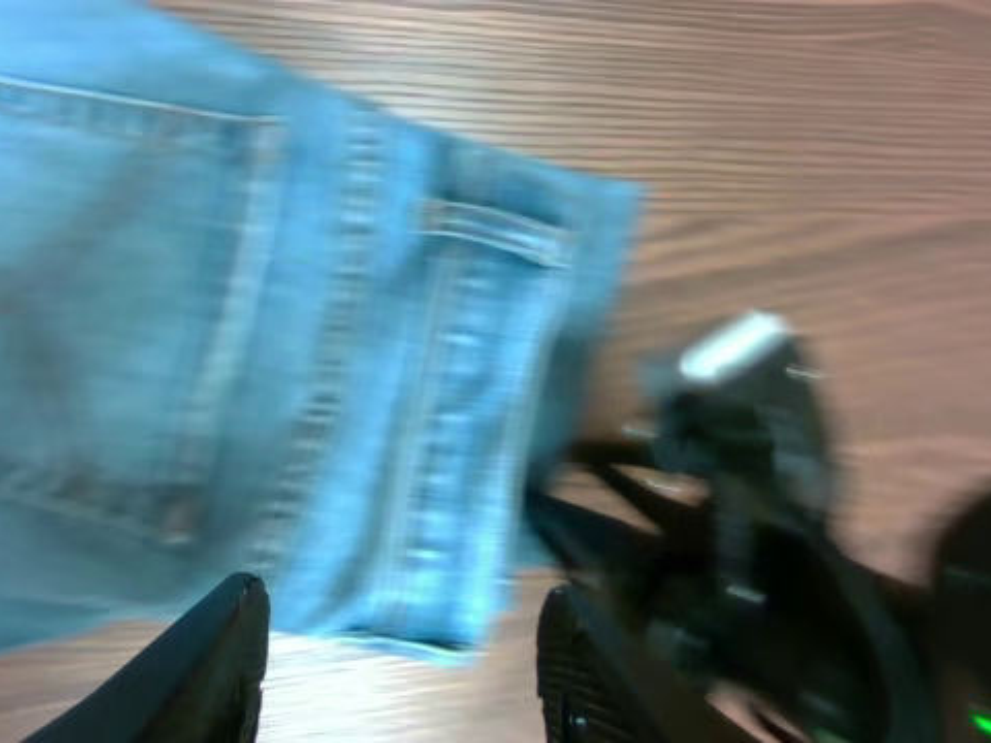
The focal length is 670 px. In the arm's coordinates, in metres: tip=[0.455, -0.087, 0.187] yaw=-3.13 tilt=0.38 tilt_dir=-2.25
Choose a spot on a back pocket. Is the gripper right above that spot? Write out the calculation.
Back pocket: at (9, 225)
Spot straight below the gripper: (300, 396)
Gap right in the picture: about -0.096 m
Gap up in the picture: about 0.059 m
Picture right, in the arm's axes = (cos(yaw), sin(yaw)) = (cos(-3.13), sin(-3.13)) = (-1.000, -0.012)
Picture up, in the arm's axes = (-sin(yaw), cos(yaw)) = (0.012, -1.000)
Move = gap right * picture right + gap up * picture up = -0.096 * (-1.000, -0.012) + 0.059 * (0.012, -1.000) = (0.097, -0.058) m
New position = tip + move = (0.455, -0.087) + (0.097, -0.058) = (0.552, -0.145) m
Length of the move = sqrt(0.097^2 + (-0.058)^2) = 0.113 m
Lined up (within 0.02 m)? 0.113 >= 0.02, so no
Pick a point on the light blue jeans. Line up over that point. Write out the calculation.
Light blue jeans: at (174, 312)
Spot straight below the gripper: (300, 396)
Gap right in the picture: about -0.043 m
Gap up in the picture: about 0.029 m
Picture right, in the arm's axes = (cos(yaw), sin(yaw)) = (cos(-3.13), sin(-3.13)) = (-1.000, -0.012)
Picture up, in the arm's axes = (-sin(yaw), cos(yaw)) = (0.012, -1.000)
Move = gap right * picture right + gap up * picture up = -0.043 * (-1.000, -0.012) + 0.029 * (0.012, -1.000) = (0.043, -0.028) m
New position = tip + move = (0.455, -0.087) + (0.043, -0.028) = (0.498, -0.115) m
Length of the move = sqrt(0.043^2 + (-0.028)^2) = 0.051 m
Lined up before the move (within 0.02 m)? 0.051 >= 0.02, so no
